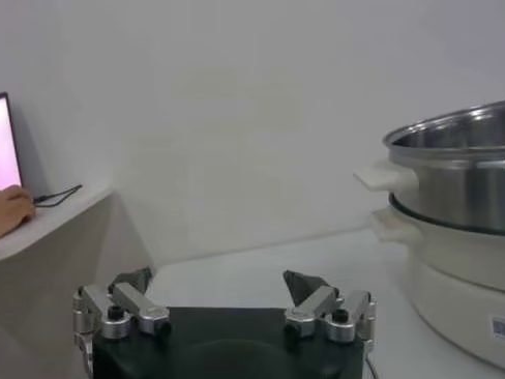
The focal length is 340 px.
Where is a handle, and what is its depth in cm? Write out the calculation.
Position in the image: (386, 176)
Edges: (354, 176), (416, 176)
Apparent size = 416 - 354 = 62 px
Physical size ≈ 6.5 cm
Depth = focal length * physical size / apparent size = 340 * 6.5 / 62 = 35.6 cm
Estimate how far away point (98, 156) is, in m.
0.752
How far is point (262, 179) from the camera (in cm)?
69.7
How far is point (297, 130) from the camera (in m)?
0.661
